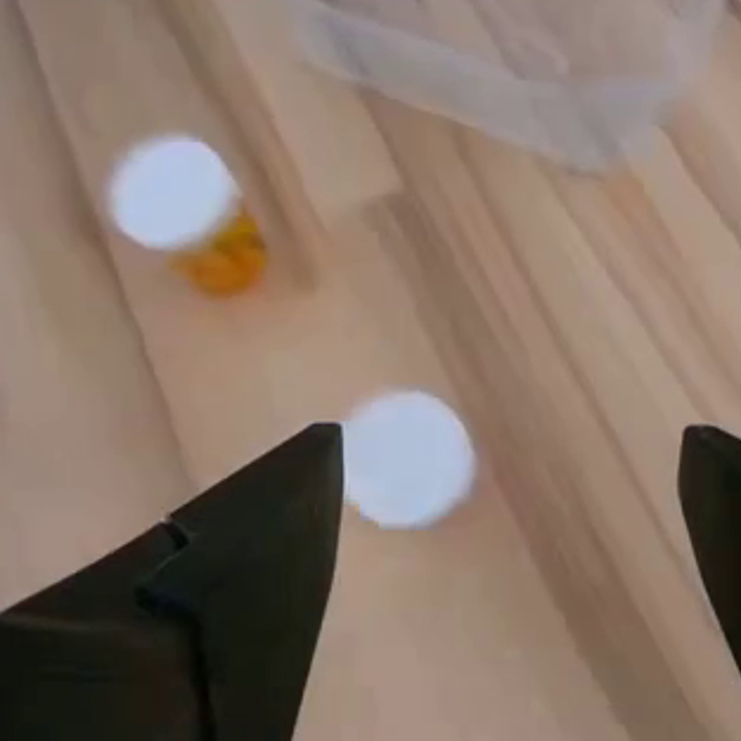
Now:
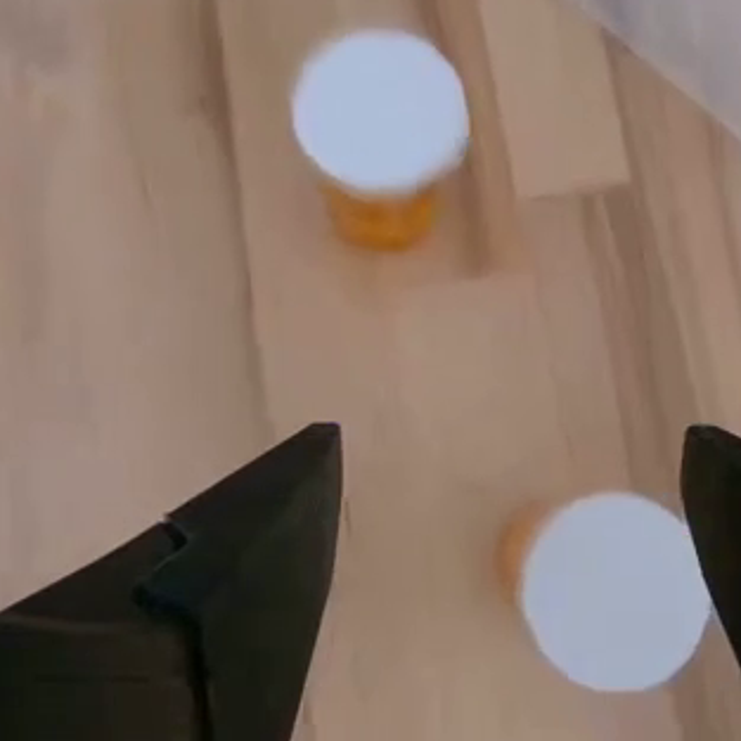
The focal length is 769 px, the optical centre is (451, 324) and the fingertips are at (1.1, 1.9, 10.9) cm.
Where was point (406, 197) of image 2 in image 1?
[204, 248]
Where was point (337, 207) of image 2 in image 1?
[185, 272]
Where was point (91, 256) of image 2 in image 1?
[28, 367]
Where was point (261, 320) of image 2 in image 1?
[162, 375]
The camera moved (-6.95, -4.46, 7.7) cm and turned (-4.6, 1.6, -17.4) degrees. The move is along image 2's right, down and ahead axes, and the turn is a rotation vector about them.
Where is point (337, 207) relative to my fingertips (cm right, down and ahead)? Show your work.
In image 1: (185, 272)
Lens distortion: small
With the camera's turn undone = (185, 272) rotated by (4.6, -1.6, 17.4) degrees = (195, 127)
Parallax in x = 195 - 337 = -142 px
Pixels from centre = 195 - 451 = -256 px
Depth = (focal length * move right - pixels from centre * move ahead) / parallax = (769 * (-6.95) - (-256) * 7.7) / (-142) = (-5344.55 - (-1971.2)) / (-142) = -3373.35 / (-142) = 23.8 cm
Right of the camera = (x - centre x) * depth / focal length = (337 - 451) * 23.8 / 769 = -3.5 cm
Down from the camera = (y - centre y) * depth / focal length = (207 - 324) * 23.8 / 769 = -3.6 cm
From the fingertips = (right, down, depth) - fingertips = (-3.5, -3.6, 23.8) - (1.1, 1.9, 10.9) = (-4.6, -5.5, 12.9) cm
Between the fingers? no
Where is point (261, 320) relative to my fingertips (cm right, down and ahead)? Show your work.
In image 1: (162, 375)
Lens distortion: small
With the camera's turn undone = (162, 375) rotated by (4.6, -1.6, 17.4) degrees = (144, 221)
Parallax in x = 144 - 261 = -117 px
Pixels from centre = 144 - 451 = -307 px
Depth = (focal length * move right - pixels from centre * move ahead) / parallax = (769 * (-6.95) - (-307) * 7.7) / (-117) = (-5344.55 - (-2363.9)) / (-117) = -2980.65 / (-117) = 25.5 cm
Right of the camera = (x - centre x) * depth / focal length = (261 - 451) * 25.5 / 769 = -6.3 cm
Down from the camera = (y - centre y) * depth / focal length = (320 - 324) * 25.5 / 769 = -0.1 cm
From the fingertips = (right, down, depth) - fingertips = (-6.3, -0.1, 25.5) - (1.1, 1.9, 10.9) = (-7.4, -2.0, 14.6) cm
Between the fingers? no
